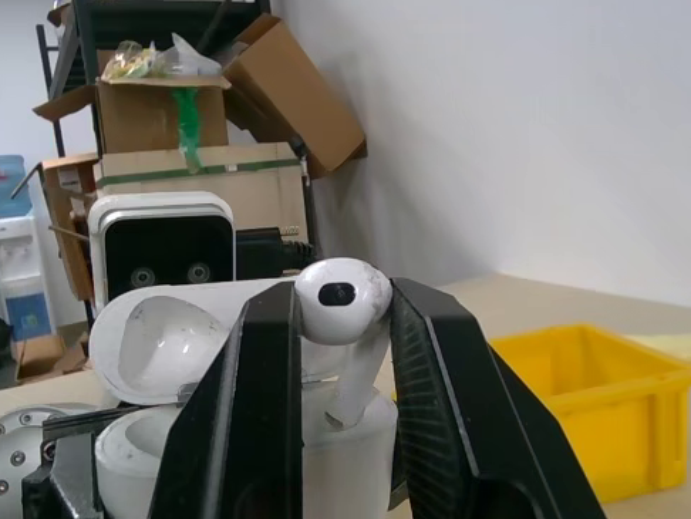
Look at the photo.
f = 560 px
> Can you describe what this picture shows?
A black two-fingered gripper is at a small white object with a dark oval spot, with other white items, a yellow bin on a pale table and cardboard boxes piled on a shelf behind.
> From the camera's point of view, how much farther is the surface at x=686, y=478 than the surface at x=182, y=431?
approximately 0.303 m
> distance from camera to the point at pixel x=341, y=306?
approximately 0.092 m
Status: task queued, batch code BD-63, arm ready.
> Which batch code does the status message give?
The batch code is BD-63.
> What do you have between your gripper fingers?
A small white object with a rounded head, a dark oval spot and a stem is between my fingers.
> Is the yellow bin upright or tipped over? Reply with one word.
Upright
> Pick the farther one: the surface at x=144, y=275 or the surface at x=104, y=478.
the surface at x=144, y=275
